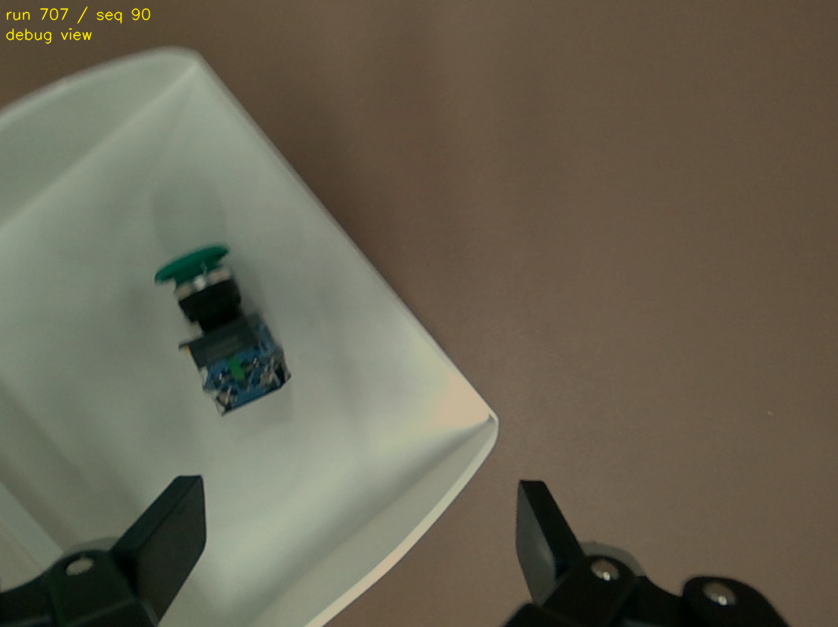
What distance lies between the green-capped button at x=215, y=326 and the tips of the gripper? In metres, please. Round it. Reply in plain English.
roughly 0.13 meters
